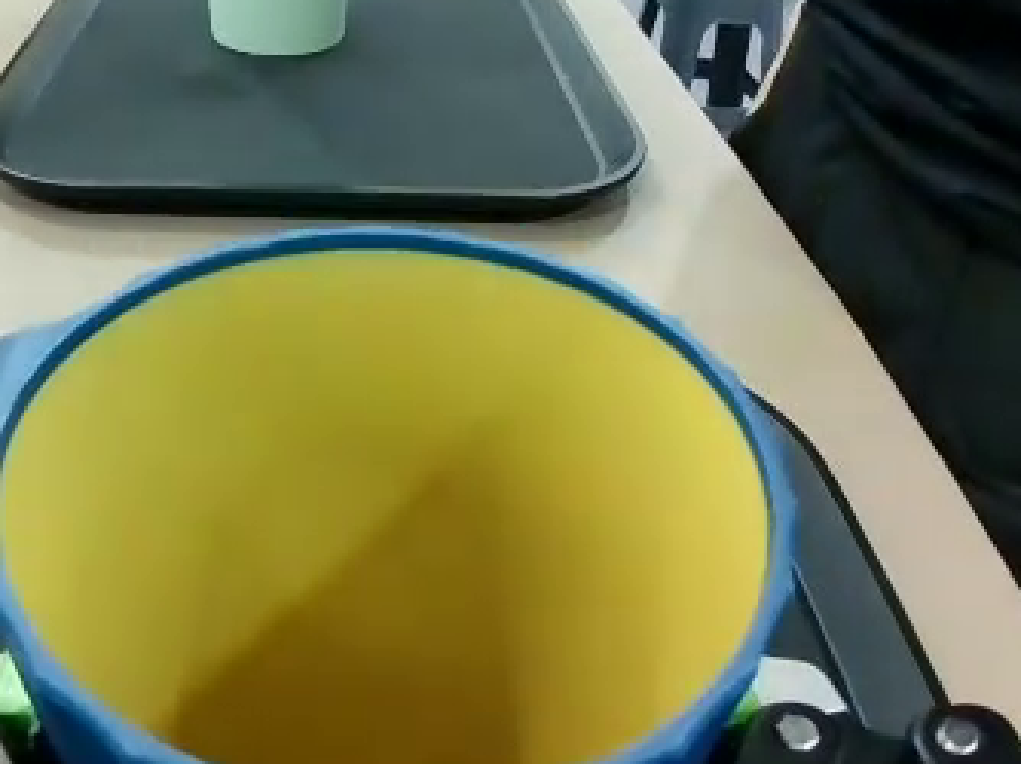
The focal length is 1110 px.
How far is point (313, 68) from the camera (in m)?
0.506
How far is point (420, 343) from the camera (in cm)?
13.2
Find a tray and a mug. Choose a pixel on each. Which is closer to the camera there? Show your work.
Tray: pixel (466, 108), depth: about 47.2 cm
Mug: pixel (371, 545), depth: about 14.5 cm
Depths: 14.5 < 47.2
Answer: mug
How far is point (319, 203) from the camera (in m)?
0.388
